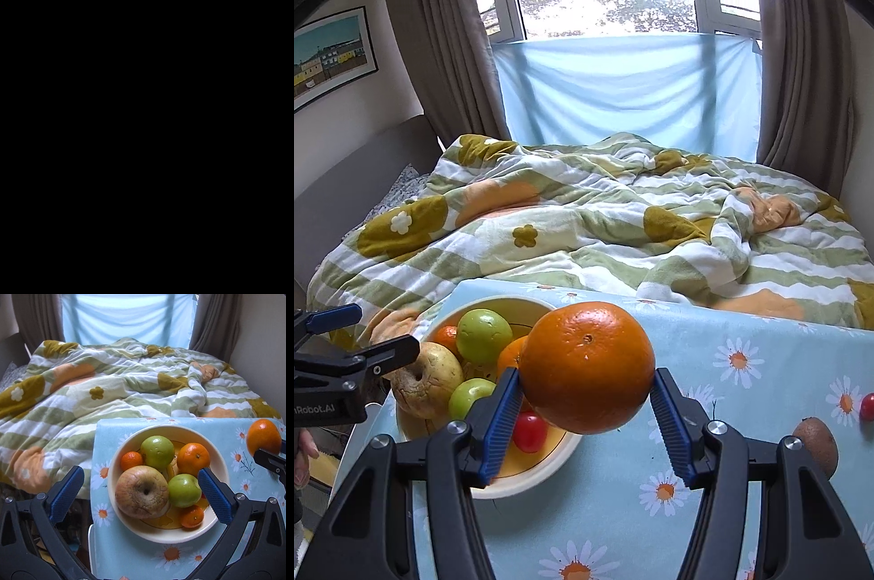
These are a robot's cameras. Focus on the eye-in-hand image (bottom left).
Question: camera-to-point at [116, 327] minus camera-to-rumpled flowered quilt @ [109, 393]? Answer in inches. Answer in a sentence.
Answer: In this image, the point at [116, 327] is behind the rumpled flowered quilt @ [109, 393] by roughly 15.8 inches.

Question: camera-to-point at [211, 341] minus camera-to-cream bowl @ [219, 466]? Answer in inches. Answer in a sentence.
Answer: In this image, the point at [211, 341] is behind the cream bowl @ [219, 466] by roughly 30.5 inches.

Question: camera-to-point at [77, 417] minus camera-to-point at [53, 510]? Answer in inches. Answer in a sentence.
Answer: In this image, the point at [77, 417] is behind the point at [53, 510] by roughly 18.3 inches.

